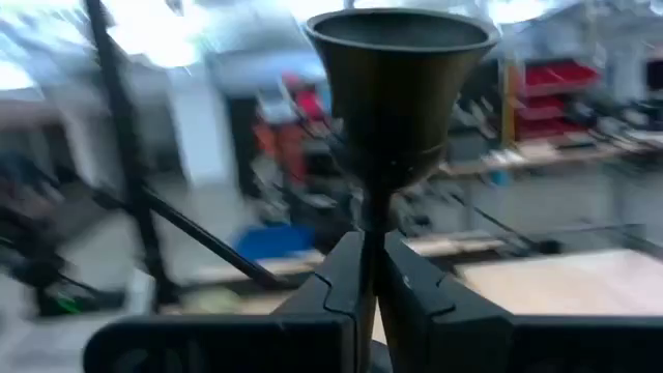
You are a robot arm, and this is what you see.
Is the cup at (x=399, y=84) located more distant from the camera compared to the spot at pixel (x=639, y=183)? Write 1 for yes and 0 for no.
0
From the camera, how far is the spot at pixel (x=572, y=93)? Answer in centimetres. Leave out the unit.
298
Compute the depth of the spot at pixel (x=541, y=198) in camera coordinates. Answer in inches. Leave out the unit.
149
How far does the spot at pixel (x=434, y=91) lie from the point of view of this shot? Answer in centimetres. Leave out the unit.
7
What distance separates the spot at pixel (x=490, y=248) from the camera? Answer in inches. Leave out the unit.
29
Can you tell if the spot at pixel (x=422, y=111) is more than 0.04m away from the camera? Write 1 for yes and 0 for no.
1
